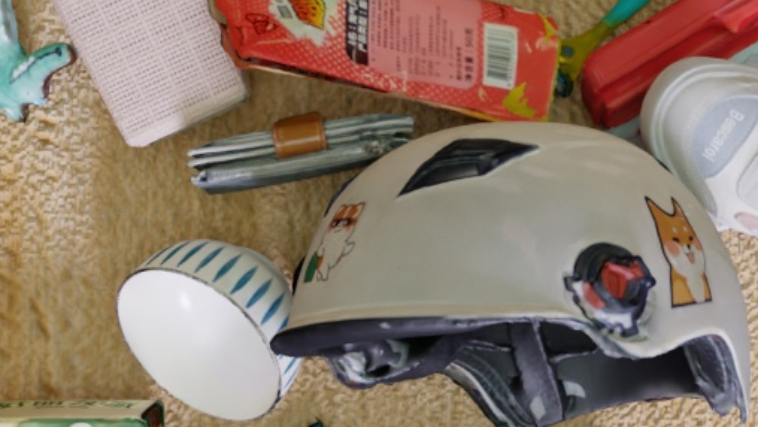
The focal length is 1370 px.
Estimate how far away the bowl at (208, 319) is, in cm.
82.2
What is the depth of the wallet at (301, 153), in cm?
80.6
